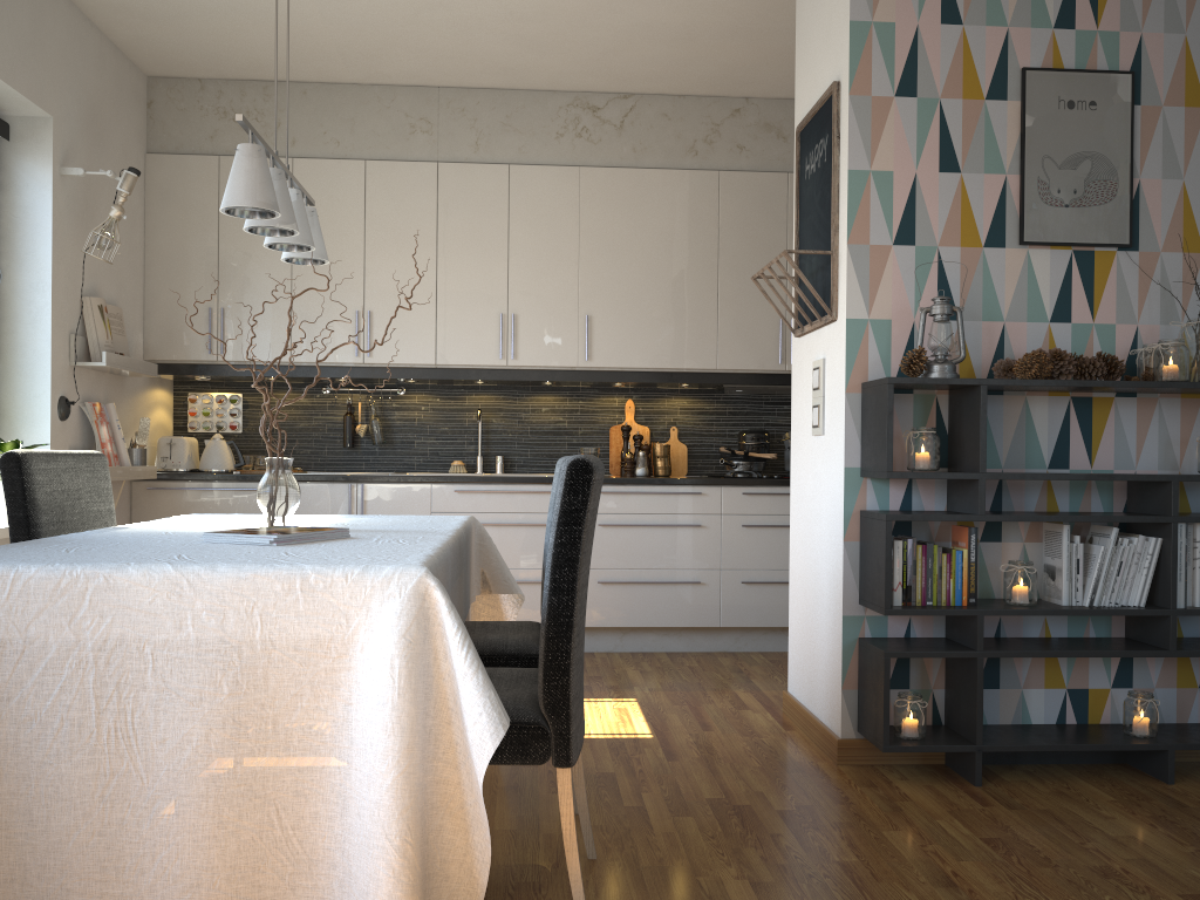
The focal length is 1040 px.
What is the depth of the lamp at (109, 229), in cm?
419.8
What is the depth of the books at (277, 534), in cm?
235.5
